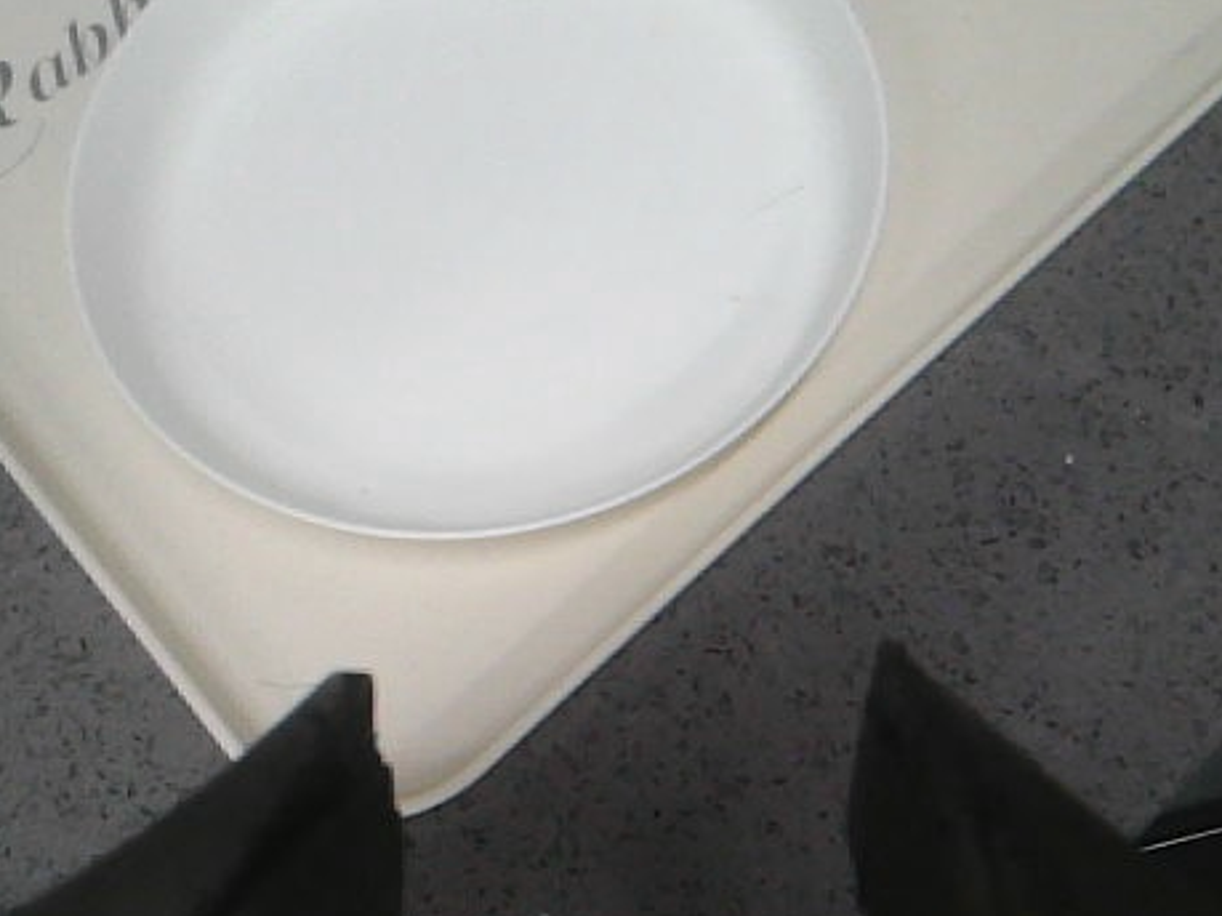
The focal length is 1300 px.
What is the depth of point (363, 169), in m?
0.318
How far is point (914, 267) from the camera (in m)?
0.298
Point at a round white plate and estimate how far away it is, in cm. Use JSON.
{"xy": [477, 193], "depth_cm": 31.3}
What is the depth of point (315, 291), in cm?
30.7
